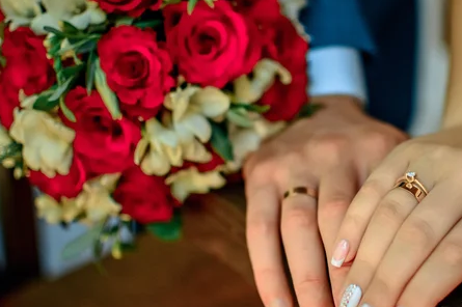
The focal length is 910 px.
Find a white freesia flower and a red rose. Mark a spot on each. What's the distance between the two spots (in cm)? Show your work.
White freesia flower: at (82, 203), depth ≈ 62.1 cm
Red rose: at (295, 64), depth ≈ 61.4 cm
Difference in the image plane ≈ 17.4 cm
Depth difference = 62.1 − 61.4 = 0.7 cm
Total distance = √(difference in the image plane² + depth difference²) = √(17.4² + 0.7²) = 17.4 cm
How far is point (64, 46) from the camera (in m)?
0.548
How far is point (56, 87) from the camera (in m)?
0.558
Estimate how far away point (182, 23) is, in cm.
56.0
